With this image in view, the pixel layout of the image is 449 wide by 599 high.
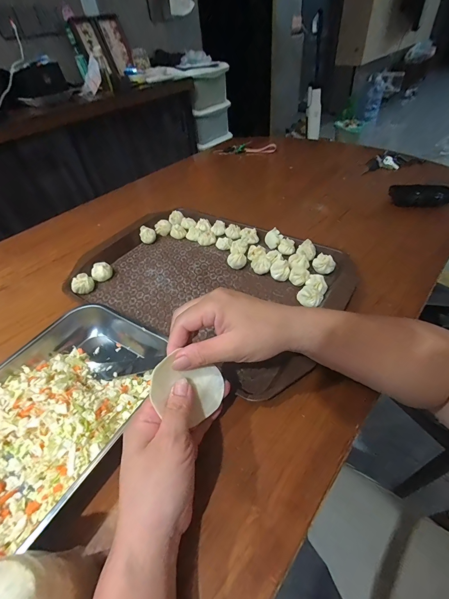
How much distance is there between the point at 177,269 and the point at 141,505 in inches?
13.88

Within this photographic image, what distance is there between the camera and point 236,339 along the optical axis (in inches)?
9.56

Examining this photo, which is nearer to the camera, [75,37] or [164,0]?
[75,37]

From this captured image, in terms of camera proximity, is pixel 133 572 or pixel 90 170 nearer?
pixel 133 572

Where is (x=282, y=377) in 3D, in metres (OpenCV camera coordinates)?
(0.067, 0.091, 0.329)

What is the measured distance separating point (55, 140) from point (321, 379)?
4.870 ft

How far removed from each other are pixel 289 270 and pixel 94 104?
138.3 cm

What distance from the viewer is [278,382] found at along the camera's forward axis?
327mm

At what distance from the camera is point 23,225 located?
1.217 m

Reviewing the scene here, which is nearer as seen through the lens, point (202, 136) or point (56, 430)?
point (56, 430)

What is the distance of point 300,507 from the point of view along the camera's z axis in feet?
0.814

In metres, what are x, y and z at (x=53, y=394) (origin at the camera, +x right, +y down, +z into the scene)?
(-0.185, 0.103, 0.307)

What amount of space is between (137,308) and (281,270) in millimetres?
226

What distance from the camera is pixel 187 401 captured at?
24.2 cm

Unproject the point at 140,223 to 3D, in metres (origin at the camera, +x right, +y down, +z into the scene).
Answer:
(-0.164, -0.148, 0.554)

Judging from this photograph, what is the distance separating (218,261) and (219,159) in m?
0.442

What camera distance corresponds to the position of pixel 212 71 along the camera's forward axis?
5.376 ft

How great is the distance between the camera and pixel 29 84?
114.1 centimetres

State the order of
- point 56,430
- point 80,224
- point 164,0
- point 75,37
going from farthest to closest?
1. point 164,0
2. point 75,37
3. point 80,224
4. point 56,430

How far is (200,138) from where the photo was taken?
189.0 cm

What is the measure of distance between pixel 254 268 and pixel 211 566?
0.352 m

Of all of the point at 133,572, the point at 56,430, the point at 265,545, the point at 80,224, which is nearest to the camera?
the point at 133,572

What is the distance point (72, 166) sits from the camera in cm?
133.1
